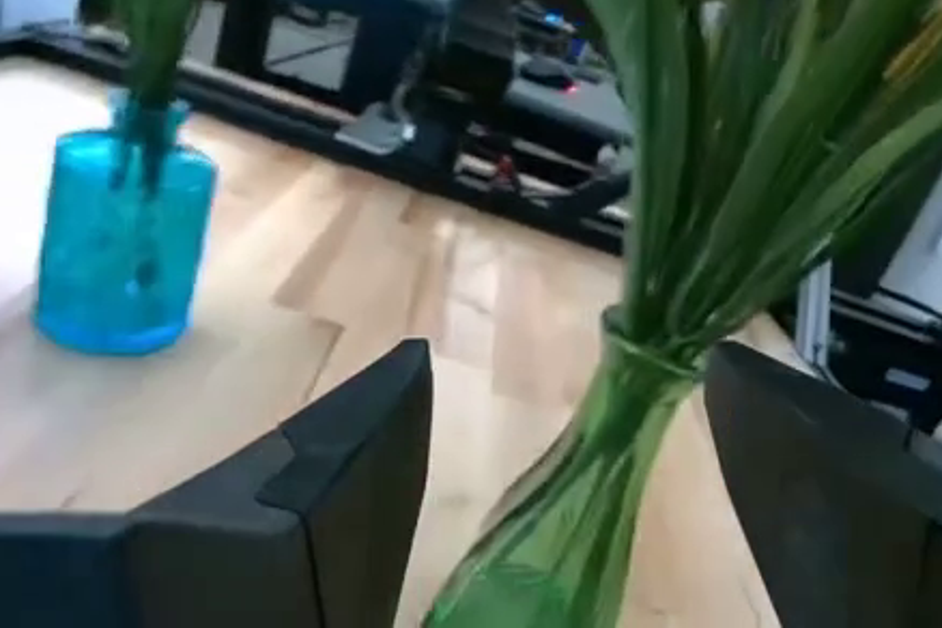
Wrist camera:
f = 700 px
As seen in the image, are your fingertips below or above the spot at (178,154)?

Below

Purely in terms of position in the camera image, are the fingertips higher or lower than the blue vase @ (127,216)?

Lower

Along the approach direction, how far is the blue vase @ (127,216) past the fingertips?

Roughly 17cm

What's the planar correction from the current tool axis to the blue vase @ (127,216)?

Left 17cm, down 3cm

